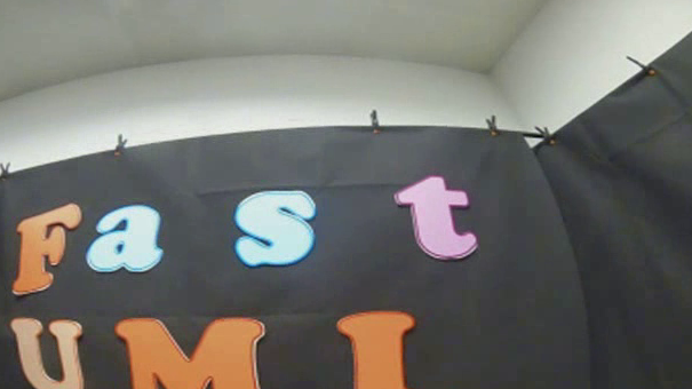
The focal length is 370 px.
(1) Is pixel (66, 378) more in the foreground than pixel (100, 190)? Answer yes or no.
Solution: yes
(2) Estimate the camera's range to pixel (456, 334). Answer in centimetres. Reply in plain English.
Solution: It's roughly 74.3 cm from the lens.
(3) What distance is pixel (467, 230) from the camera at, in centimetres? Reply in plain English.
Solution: Depth: 89.1 cm.
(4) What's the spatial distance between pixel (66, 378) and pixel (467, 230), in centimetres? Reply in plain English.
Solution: Looks like 107.8 cm.
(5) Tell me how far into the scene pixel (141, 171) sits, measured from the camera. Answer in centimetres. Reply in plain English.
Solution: Around 91.8 cm.
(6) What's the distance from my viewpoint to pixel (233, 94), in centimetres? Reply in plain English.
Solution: Roughly 179.9 cm.
